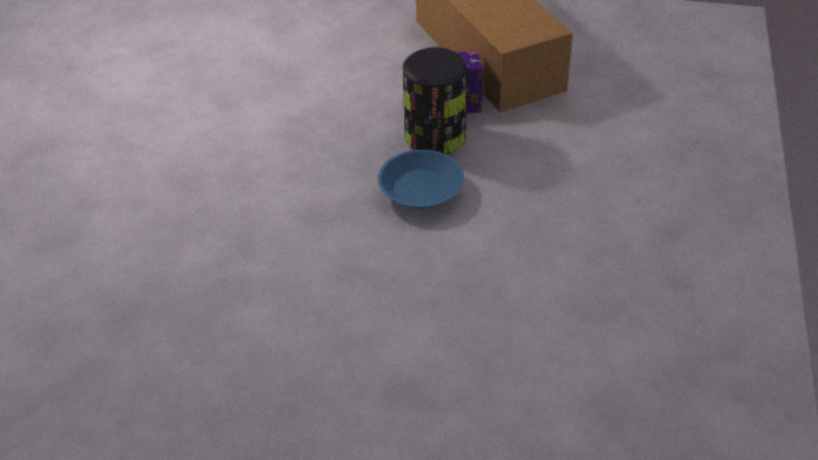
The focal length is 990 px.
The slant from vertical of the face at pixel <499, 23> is 90°.
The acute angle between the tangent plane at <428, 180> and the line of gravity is 90°.
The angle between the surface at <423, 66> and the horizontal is 0°.
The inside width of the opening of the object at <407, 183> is 8.9 cm.
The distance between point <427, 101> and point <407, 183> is 9.6 cm.
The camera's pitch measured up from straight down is 46°.
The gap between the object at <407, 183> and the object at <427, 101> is 1.2 cm.
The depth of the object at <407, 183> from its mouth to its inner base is 1.6 cm.
